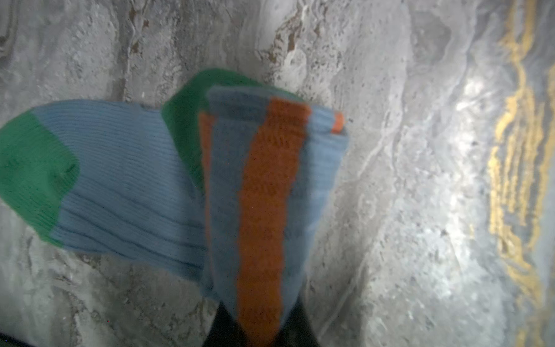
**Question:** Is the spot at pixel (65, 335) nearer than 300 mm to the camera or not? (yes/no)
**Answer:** Yes.

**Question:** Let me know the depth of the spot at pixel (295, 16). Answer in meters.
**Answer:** The spot at pixel (295, 16) sits about 0.075 m away.

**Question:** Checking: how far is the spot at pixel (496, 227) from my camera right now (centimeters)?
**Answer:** Somewhere near 7.4 cm.

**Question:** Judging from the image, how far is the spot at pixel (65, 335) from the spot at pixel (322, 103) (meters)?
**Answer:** Straight line: 0.257 m.

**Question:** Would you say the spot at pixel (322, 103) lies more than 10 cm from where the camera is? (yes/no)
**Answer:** No.

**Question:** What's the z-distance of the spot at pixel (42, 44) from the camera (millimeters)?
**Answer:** Somewhere near 112 mm.

